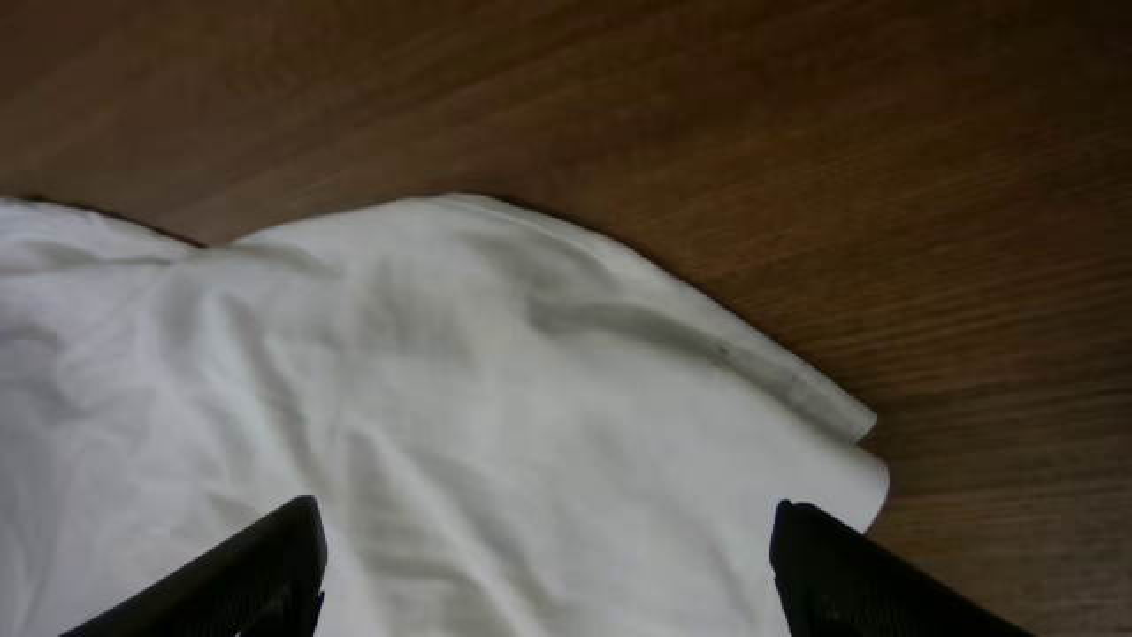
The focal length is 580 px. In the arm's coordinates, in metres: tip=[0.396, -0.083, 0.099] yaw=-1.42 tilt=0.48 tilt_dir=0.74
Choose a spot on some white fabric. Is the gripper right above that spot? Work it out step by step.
White fabric: at (421, 360)
Where the gripper would land: (649, 407)
Error right in the image ~ -0.090 m
Error up in the image ~ 0.013 m
Image right, in the arm's axes = (cos(yaw), sin(yaw)) = (cos(-1.42), sin(-1.42)) = (0.150, -0.989)
Image up, in the arm's axes = (-sin(yaw), cos(yaw)) = (0.989, 0.150)
Move = error right * image right + error up * image up = -0.090 * (0.150, -0.989) + 0.013 * (0.989, 0.150) = (-0.001, 0.091) m
Goal = tip + move = (0.396, -0.083) + (-0.001, 0.091) = (0.395, 0.008) m
Length of the move = sqrt((-0.001)**2 + 0.091**2) = 0.091 m
Lined up (within 0.02 m)? 0.091 >= 0.02, so no
